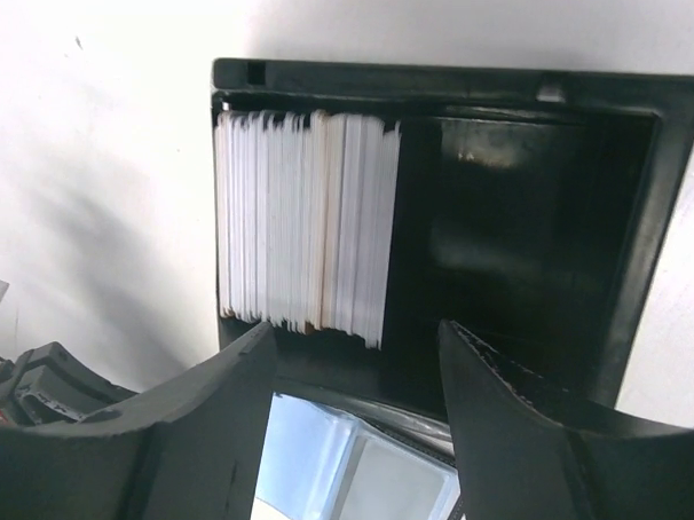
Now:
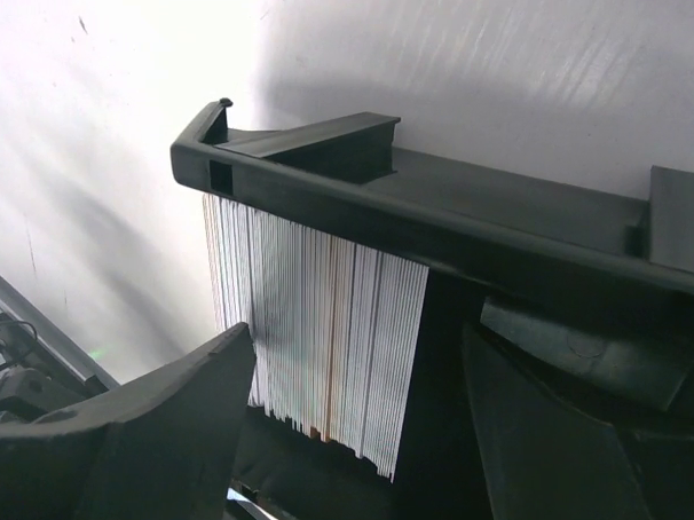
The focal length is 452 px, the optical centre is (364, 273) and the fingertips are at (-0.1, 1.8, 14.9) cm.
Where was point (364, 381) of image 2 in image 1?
[353, 254]
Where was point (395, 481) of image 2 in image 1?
[382, 347]
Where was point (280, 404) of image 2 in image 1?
[276, 310]
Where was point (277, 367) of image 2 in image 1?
[276, 276]
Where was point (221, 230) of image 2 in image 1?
[232, 156]
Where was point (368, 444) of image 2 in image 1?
[357, 319]
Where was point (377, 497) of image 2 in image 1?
[367, 371]
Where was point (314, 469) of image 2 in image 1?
[309, 364]
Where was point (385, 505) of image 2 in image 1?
[374, 375]
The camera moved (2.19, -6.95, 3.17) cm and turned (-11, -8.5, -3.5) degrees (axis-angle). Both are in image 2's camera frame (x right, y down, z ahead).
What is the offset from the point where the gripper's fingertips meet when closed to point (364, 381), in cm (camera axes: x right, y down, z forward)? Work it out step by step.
In image 1: (353, 254)
Lens distortion: small
Without the rotation = (353, 254) rotated by (11, 8.5, 3.5) degrees = (425, 166)
Disparity in y = 166 - 381 = -215 px
Pixels from centre = 166 - 273 = -107 px
Depth = (focal length * move down - pixels from centre * move ahead) / disparity = (452 * (-6.95) - (-107) * 3.17) / (-215) = (-3141.4 - (-339.19)) / (-215) = -2802.21 / (-215) = 13.0 cm
Right of the camera = (x - centre x) * depth / focal length = (364 - 364) * 13.0 / 452 = 0.0 cm
Down from the camera = (y - centre y) * depth / focal length = (381 - 273) * 13.0 / 452 = 3.1 cm
From the fingertips = (right, down, depth) - fingertips = (0.0, 3.1, 13.0) - (-0.1, 1.8, 14.9) = (0.1, 1.3, -1.9) cm
If I closed now, would that point be between the fingertips? yes
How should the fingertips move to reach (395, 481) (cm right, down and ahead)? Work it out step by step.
In image 1: (382, 347)
Lens distortion: small
Without the rotation = (382, 347) rotated by (11, 8.5, 3.5) degrees = (448, 263)
Disparity in y = 263 - 481 = -218 px
Pixels from centre = 263 - 273 = -10 px
Depth = (focal length * move down - pixels from centre * move ahead) / disparity = (452 * (-6.95) - (-10) * 3.17) / (-218) = (-3141.4 - (-31.7)) / (-218) = -3109.7 / (-218) = 14.3 cm
Right of the camera = (x - centre x) * depth / focal length = (395 - 364) * 14.3 / 452 = 1.0 cm
Down from the camera = (y - centre y) * depth / focal length = (481 - 273) * 14.3 / 452 = 6.6 cm
From the fingertips = (right, down, depth) - fingertips = (1.0, 6.6, 14.3) - (-0.1, 1.8, 14.9) = (1.1, 4.8, -0.6) cm
If I closed now, would that point be between the fingertips? no
